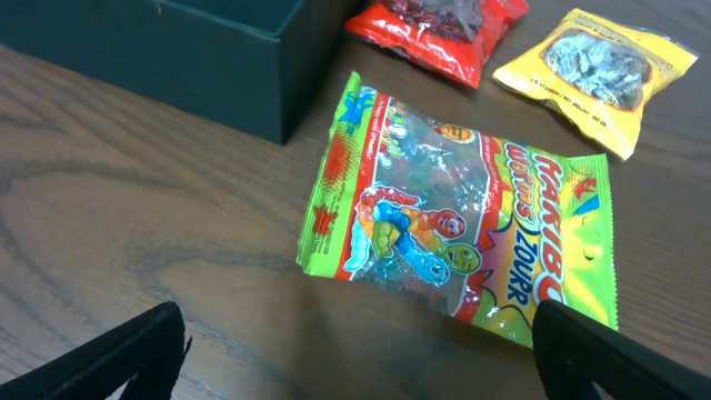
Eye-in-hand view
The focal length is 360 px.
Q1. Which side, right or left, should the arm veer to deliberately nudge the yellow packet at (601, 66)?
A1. Right

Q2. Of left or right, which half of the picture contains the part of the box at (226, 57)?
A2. Left

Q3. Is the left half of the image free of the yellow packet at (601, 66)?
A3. Yes

